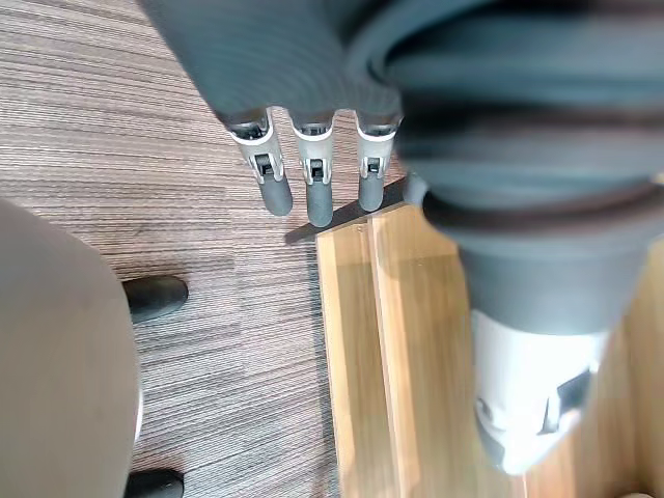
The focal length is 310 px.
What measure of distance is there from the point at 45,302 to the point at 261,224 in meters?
0.451

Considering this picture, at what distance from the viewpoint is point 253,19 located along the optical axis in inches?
2.13

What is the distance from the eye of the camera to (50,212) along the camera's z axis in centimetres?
44.0

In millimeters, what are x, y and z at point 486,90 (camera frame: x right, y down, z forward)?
(21, -25, 46)

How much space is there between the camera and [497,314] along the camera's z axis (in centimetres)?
6.7

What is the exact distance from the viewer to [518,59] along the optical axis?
4.1 centimetres

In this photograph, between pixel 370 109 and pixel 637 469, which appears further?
pixel 637 469

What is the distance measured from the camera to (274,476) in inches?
22.48

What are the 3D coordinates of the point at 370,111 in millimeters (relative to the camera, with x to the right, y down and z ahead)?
(8, -38, 80)

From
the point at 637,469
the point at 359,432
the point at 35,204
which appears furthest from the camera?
the point at 359,432

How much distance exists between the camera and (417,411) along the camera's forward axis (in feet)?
1.231

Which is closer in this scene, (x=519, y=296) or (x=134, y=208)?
(x=519, y=296)

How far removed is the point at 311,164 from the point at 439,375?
0.325 meters

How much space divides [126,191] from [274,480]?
55.7 cm

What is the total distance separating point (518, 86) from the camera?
1.71 inches

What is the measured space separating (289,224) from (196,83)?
0.543 metres

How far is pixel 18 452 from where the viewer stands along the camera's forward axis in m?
0.110

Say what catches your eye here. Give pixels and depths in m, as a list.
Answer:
- wooden board (384,342): 0.392 m
